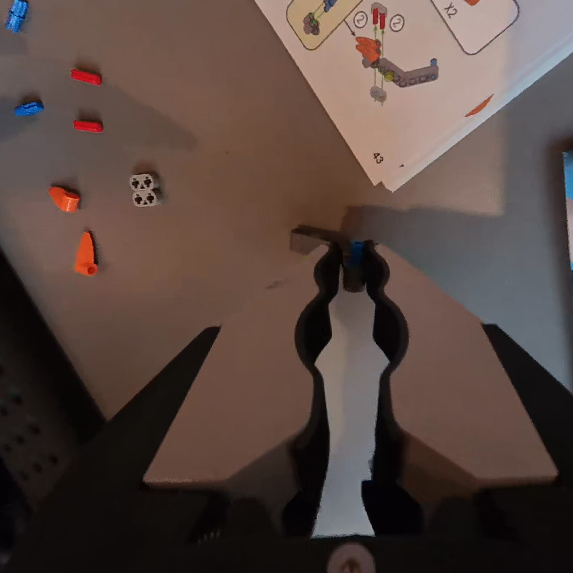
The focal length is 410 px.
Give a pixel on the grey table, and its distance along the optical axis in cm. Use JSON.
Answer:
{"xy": [211, 269], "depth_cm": 20.6}

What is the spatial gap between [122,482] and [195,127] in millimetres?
157

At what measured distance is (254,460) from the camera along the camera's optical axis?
6.9 cm

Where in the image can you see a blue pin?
[356,252]

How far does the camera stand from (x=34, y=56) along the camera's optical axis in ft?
0.767

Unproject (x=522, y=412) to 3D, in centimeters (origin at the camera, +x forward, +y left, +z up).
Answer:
(6.8, -4.3, -2.3)

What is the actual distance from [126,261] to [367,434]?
15.3 cm

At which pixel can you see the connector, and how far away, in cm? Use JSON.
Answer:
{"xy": [145, 189], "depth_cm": 21.1}

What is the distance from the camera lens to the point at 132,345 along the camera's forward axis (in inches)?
9.96

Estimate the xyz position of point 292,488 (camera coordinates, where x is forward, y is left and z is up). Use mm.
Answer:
(74, -2, -36)

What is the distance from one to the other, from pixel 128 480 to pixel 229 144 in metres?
0.145

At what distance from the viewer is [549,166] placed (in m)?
0.118

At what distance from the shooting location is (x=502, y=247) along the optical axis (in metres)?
0.131

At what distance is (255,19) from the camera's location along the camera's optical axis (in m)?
0.161

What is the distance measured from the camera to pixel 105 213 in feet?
0.777

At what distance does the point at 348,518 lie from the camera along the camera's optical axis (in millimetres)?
199

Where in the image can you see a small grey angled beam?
(311,239)
